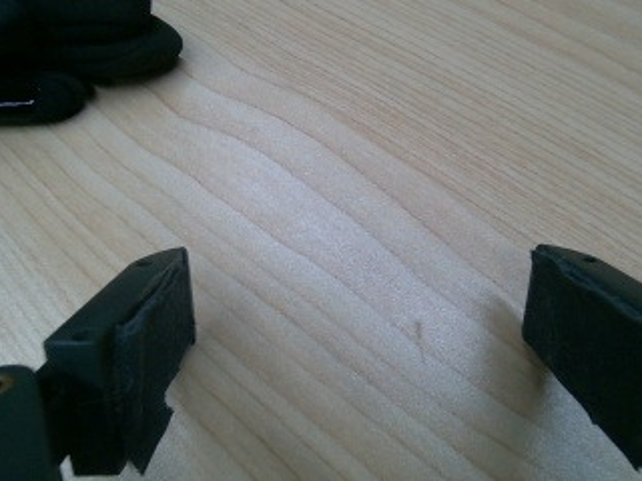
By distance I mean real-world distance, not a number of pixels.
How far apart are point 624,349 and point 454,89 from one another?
0.103 meters

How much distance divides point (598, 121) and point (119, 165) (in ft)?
0.486

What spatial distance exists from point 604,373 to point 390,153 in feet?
0.267

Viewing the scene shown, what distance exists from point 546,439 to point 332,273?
2.36 inches

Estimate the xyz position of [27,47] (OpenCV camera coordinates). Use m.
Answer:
(-0.087, -0.057, 0.128)

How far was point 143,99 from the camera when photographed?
14.0 centimetres

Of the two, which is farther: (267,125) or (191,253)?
(267,125)

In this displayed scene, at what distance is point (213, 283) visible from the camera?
11.0 cm

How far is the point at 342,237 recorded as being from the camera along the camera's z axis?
116mm

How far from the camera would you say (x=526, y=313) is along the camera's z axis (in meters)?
0.096

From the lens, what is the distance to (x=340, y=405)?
9.6cm

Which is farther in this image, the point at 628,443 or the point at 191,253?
the point at 191,253

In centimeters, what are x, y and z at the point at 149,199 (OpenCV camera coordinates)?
(-4.8, -1.2, 12.2)

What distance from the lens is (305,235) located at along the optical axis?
0.117 metres

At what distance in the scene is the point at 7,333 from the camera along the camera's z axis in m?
0.103

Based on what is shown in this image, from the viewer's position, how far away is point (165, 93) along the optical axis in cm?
14.1

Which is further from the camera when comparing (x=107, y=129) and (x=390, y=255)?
(x=107, y=129)
